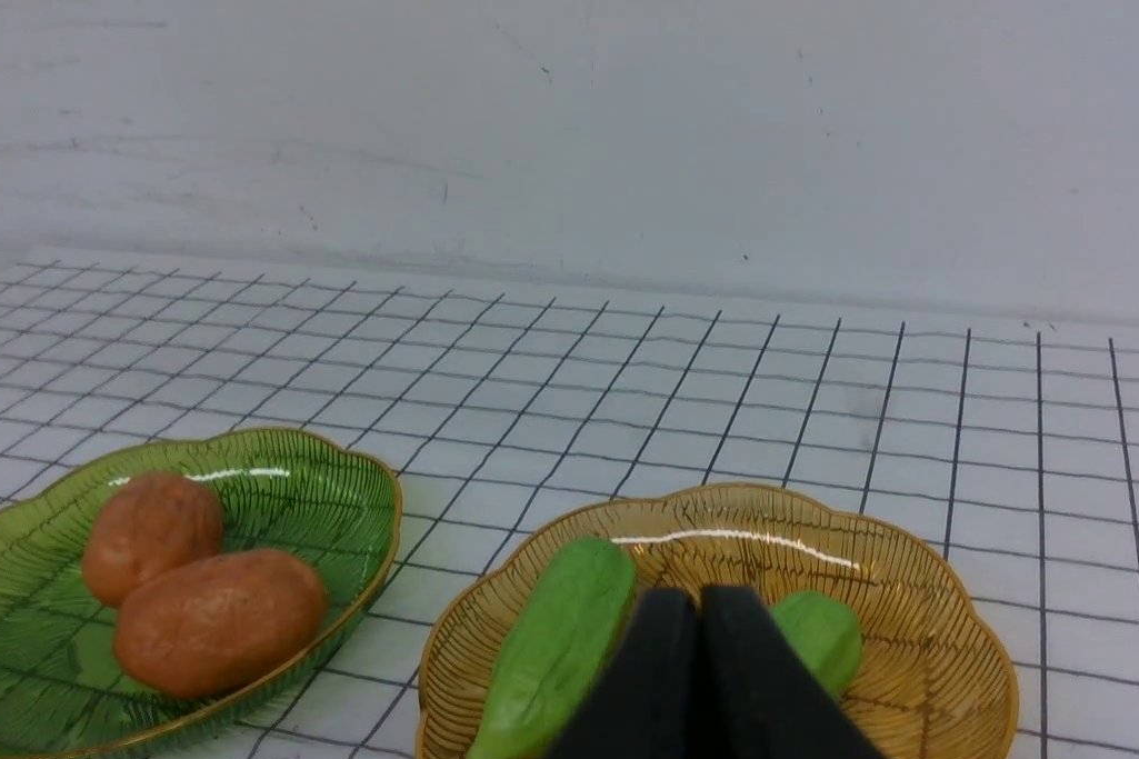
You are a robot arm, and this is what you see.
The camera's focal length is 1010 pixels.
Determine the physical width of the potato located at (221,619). 6.2 cm
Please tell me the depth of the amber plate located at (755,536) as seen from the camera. 52.0 cm
